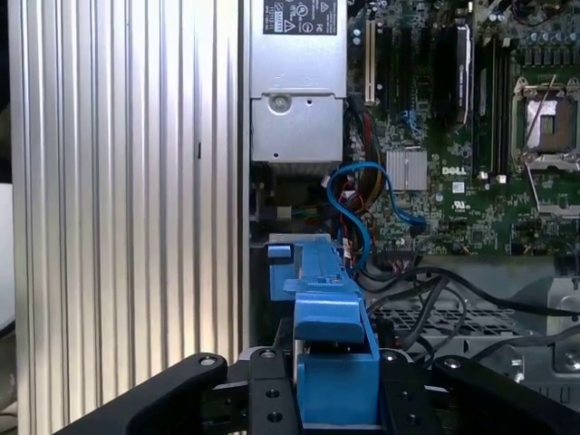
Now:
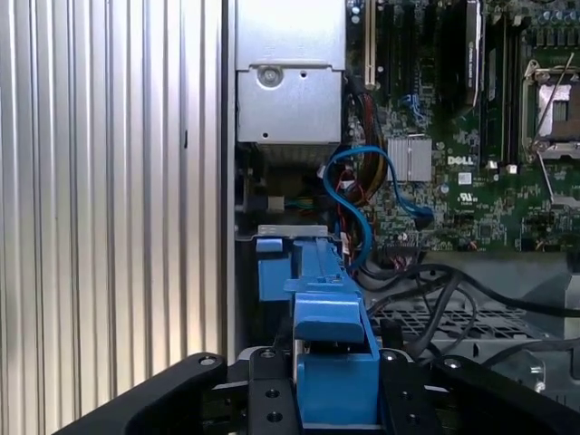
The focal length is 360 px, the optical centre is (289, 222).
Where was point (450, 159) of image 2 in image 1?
[445, 169]
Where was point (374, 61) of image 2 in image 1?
[374, 79]
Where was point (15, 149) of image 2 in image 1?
[43, 160]
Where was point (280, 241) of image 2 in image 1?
[288, 248]
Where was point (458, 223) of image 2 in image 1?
[452, 229]
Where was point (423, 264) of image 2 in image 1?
[419, 267]
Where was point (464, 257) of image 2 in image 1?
[458, 261]
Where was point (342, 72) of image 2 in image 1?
[343, 99]
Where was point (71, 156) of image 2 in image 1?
[93, 166]
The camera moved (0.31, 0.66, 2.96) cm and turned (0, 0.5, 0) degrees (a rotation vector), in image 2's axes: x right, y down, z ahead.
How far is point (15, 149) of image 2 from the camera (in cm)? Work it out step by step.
Same point in image 1: (43, 160)
Lens distortion: small
Without the rotation = (43, 160) rotated by (0, -0.5, 0) degrees = (38, 160)
Parallax in x = 38 - 15 = 23 px
Pixels from centre = 38 - 289 = -251 px
Depth = (focal length · move right - pixels from centre · move ahead) / parallax = (360 · 0.31 - (-251) · 2.96) / 23 = (111.6 - (-742.96)) / 23 = 854.56 / 23 = 37.2 cm
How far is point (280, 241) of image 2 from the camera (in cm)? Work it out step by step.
Same point in image 1: (288, 248)
Lens distortion: small
Without the rotation = (288, 248) rotated by (0, -0.5, 0) degrees = (285, 248)
Parallax in y = 248 - 241 = 7 px, too small to triangulate
Depth ≈ 22.5 cm
